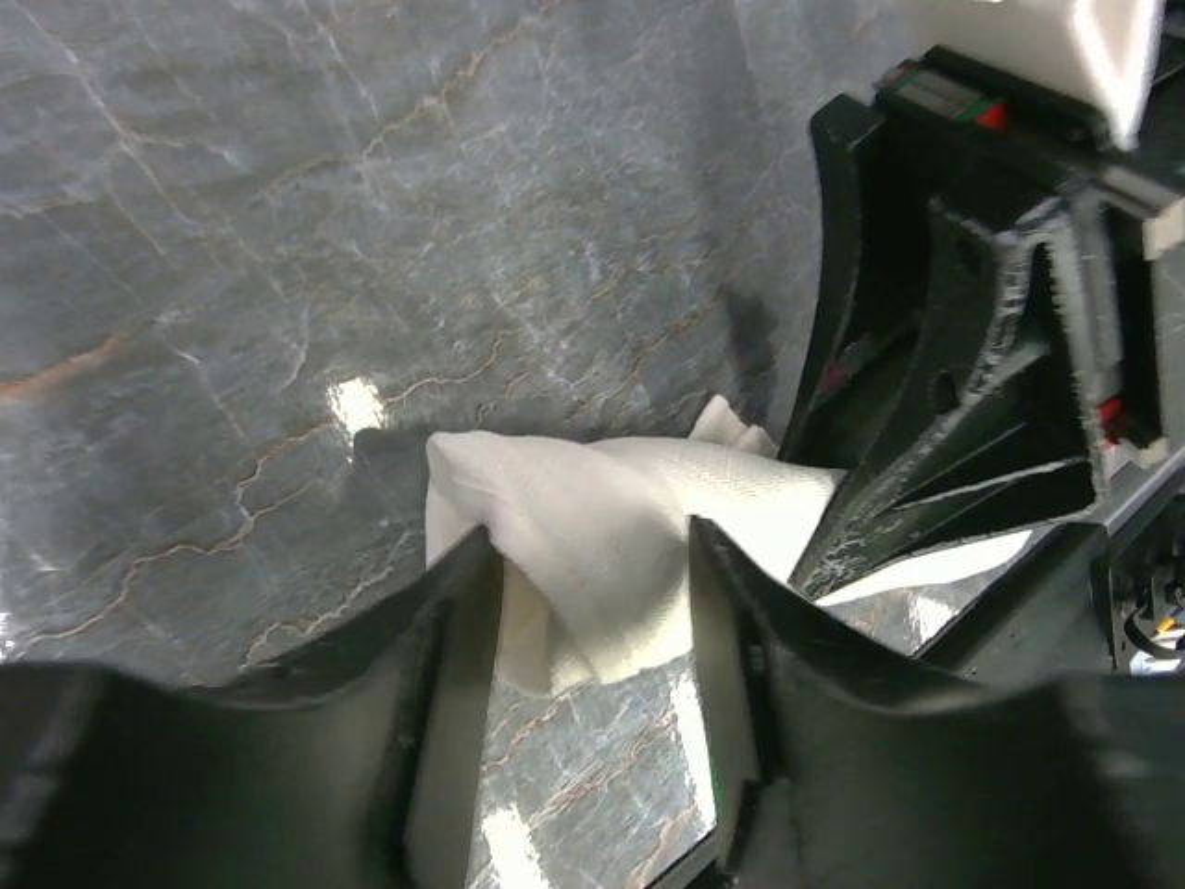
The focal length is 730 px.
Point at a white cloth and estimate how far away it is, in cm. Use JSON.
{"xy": [586, 519], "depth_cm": 14.5}
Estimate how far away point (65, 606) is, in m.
0.129
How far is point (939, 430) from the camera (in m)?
0.158
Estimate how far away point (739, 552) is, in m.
0.122
